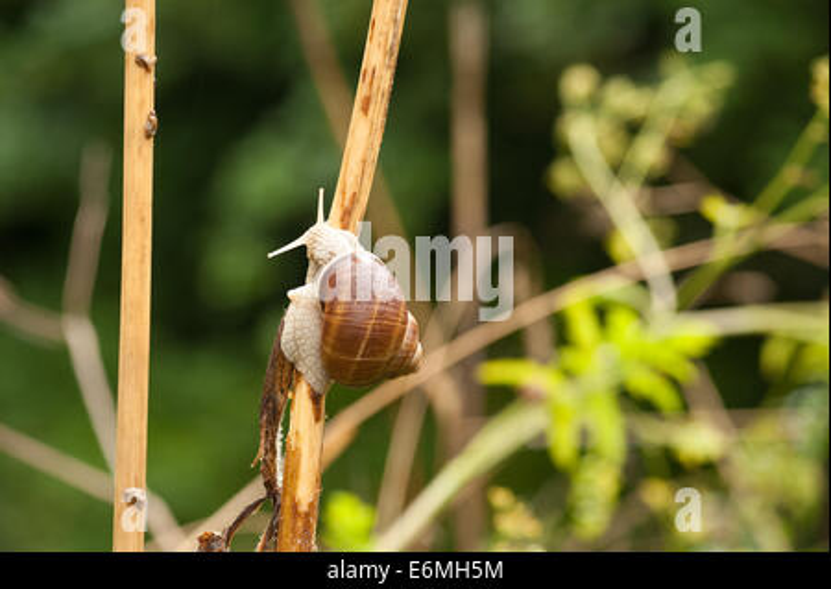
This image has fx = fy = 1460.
<question>In this picture, how far from the camera is the snail shell near (366,322)?</question>
<answer>Around 0.380 meters.</answer>
<question>Work out how far the green leaf near (593,495) is from the camera's viewpoint.</question>
<answer>Around 0.543 meters.</answer>
<question>Quick one: depth of the sunlit leaf near (348,521)?</question>
<answer>Around 0.483 meters.</answer>
<question>How much distance separates the camera from the green plant stalk near (623,213)?</question>
<answer>Around 0.612 meters.</answer>
<question>is the point at (128,329) further away than 0.18 meters from cam
(Y/N)</question>
<answer>Y.</answer>
<question>From the camera's point of view, is the point at (822,421) more than 0.3 meters away? (Y/N)</question>
<answer>Y.</answer>
